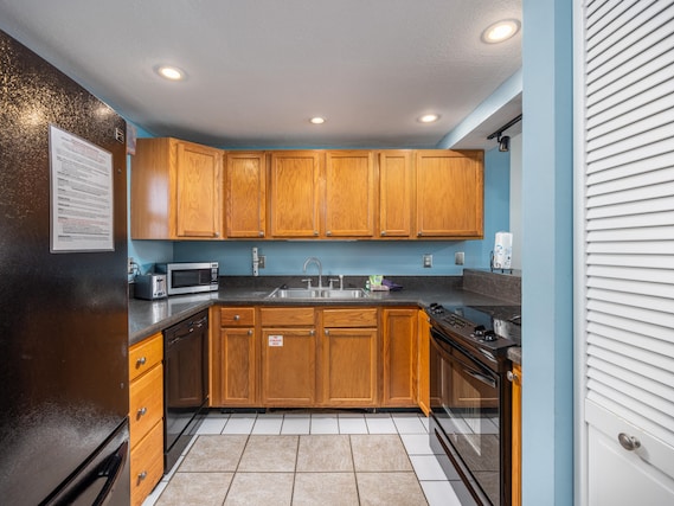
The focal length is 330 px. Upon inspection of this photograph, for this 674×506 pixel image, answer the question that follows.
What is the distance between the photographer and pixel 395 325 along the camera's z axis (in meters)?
2.58

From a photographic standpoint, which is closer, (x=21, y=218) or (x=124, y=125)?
(x=21, y=218)

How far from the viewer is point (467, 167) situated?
2890 mm

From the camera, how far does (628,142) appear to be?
0.75 meters

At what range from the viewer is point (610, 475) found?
0.79 meters

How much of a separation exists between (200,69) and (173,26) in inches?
13.4

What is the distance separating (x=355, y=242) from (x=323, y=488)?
78.2 inches

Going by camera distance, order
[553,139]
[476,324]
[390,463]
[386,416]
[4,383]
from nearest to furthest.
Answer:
1. [4,383]
2. [553,139]
3. [476,324]
4. [390,463]
5. [386,416]

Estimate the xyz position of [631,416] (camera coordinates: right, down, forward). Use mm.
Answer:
(633, 352, 743)

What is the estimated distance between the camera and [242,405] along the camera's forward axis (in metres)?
2.51

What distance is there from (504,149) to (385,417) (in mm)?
2201

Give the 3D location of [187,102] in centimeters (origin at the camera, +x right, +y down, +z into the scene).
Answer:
(-102, -103, 221)

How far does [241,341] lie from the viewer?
8.28 ft

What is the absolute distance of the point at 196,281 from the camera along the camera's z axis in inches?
107

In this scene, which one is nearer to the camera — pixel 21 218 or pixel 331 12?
pixel 21 218

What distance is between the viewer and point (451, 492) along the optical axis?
5.82ft

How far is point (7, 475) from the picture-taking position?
0.55 meters

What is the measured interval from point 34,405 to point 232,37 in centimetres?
161

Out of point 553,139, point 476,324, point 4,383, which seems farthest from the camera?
point 476,324

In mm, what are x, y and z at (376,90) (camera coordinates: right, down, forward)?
(241, -1017, 2083)

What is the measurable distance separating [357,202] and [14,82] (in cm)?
244

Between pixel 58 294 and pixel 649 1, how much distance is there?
1.37 meters

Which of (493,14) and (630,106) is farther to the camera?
(493,14)
